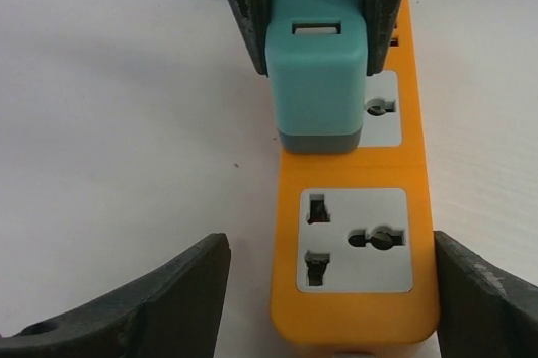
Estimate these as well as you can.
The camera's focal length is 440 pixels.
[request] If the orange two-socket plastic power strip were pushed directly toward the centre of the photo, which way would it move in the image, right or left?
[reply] left
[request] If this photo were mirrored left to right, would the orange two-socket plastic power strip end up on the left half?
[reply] yes
